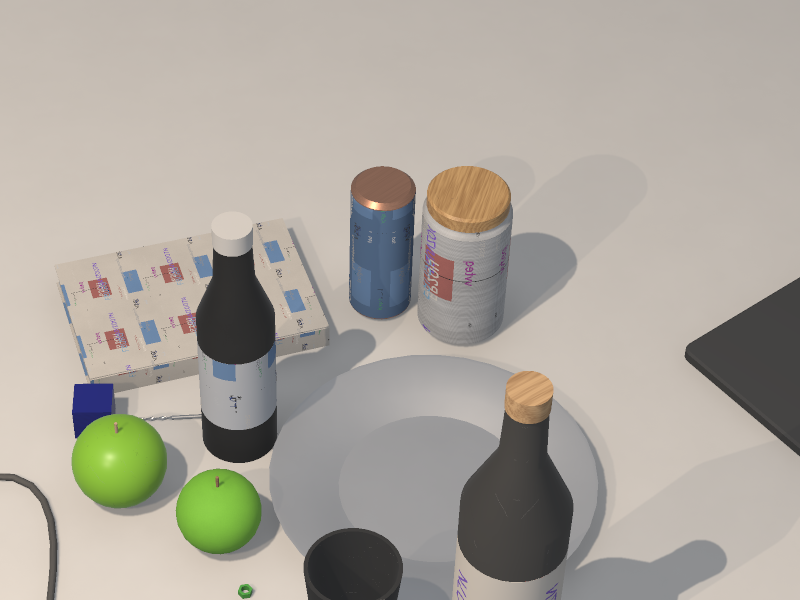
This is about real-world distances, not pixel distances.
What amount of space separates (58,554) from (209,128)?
19.95 inches

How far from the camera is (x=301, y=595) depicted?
1.546 m

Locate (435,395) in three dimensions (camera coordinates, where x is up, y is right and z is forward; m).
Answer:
(-0.078, 0.029, 1.679)

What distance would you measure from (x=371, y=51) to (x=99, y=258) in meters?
0.395

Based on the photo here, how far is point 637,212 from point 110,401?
20.52 inches

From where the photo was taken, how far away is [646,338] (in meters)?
1.745

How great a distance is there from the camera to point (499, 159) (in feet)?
6.236

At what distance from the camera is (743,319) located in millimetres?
1748

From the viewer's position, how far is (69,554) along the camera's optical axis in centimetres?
156.6

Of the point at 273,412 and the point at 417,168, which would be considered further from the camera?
the point at 417,168

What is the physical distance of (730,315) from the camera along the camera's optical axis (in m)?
1.767

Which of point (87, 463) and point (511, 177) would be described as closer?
point (87, 463)

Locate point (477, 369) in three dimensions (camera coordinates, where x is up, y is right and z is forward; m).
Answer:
(-0.057, 0.064, 1.690)

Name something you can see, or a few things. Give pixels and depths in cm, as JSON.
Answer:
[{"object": "plate", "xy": [408, 460], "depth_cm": 163.7}, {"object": "bottle", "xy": [236, 349], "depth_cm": 154.1}]

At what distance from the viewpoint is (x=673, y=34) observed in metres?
2.041

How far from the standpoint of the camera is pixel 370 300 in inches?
68.17

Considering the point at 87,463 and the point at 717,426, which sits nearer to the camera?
the point at 87,463

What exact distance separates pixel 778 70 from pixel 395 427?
0.604m
